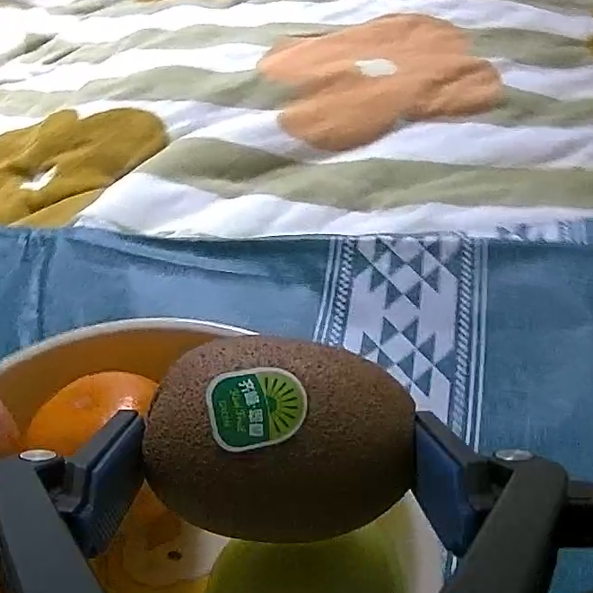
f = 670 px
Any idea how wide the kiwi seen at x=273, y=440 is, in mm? 52
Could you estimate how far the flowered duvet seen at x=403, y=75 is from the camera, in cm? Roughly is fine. 74
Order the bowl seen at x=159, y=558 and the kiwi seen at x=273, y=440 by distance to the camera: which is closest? kiwi
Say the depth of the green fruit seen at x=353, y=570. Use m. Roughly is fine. 0.15
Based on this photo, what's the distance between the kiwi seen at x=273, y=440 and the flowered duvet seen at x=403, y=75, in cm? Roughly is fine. 69
